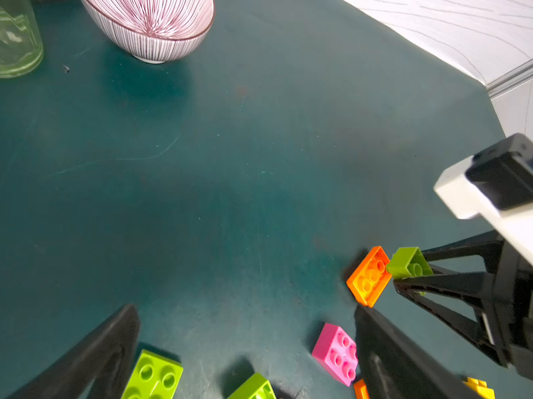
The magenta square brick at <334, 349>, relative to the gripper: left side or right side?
right
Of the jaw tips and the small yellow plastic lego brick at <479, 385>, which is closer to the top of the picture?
the jaw tips
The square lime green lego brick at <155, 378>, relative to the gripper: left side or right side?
left
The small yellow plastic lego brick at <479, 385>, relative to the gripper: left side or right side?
right
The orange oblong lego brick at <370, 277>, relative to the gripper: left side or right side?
right
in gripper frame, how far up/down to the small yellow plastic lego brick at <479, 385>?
21.6cm down
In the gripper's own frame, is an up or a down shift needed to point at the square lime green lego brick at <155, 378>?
down
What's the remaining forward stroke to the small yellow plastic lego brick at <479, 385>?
7.4cm
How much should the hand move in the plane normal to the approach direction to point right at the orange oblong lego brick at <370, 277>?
13.1cm right and 9.6cm down
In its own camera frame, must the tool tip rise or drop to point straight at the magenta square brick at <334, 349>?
down
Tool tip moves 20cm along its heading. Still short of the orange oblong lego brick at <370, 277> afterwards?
no
